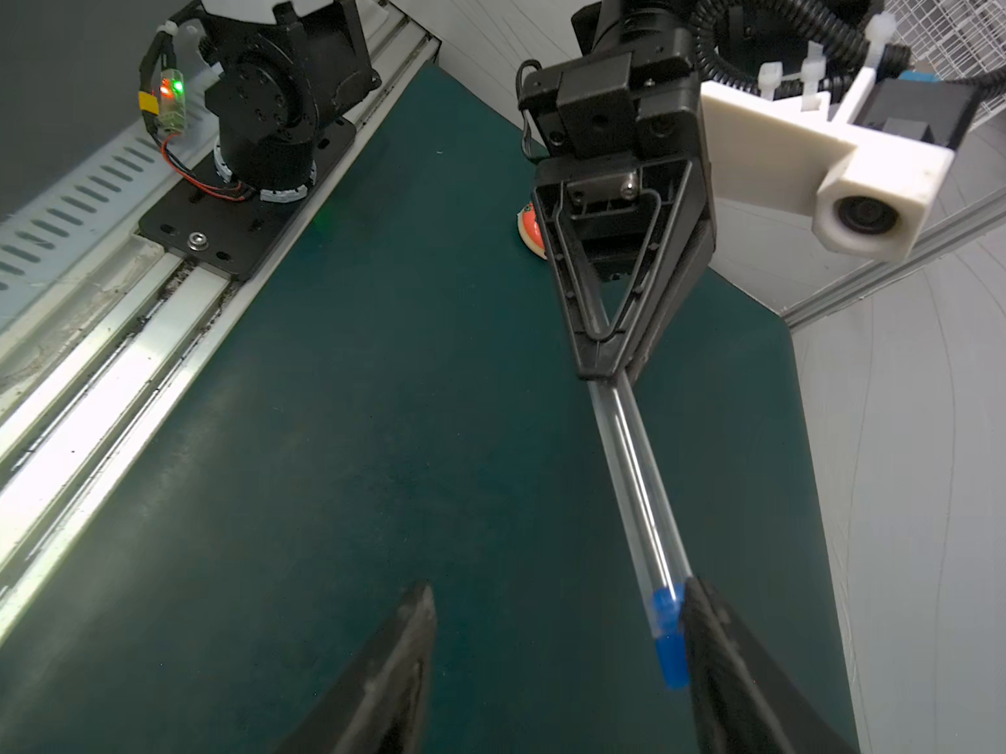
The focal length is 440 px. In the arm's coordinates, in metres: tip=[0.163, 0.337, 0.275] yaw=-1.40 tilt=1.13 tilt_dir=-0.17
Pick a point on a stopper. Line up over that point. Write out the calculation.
Stopper: pixel (668, 644)
Where the gripper would land: (322, 630)
Error right in the picture ≈ 0.038 m
Error up in the picture ≈ -0.007 m
Picture right, in the arm's axes = (cos(yaw), sin(yaw)) = (cos(-1.40), sin(-1.40)) = (0.170, -0.985)
Picture up, in the arm's axes = (-sin(yaw), cos(yaw)) = (0.985, 0.170)
Move = error right · picture right + error up · picture up = 0.038 · (0.170, -0.985) + (-0.007) · (0.985, 0.170) = (0.000, -0.039) m
Goal = tip + move = (0.163, 0.337) + (0.000, -0.039) = (0.163, 0.298) m
Length of the move = √(0.000² + (-0.039)²) = 0.039 m
Lined up before the move (within 0.02 m)? 0.039 ≥ 0.02, so no
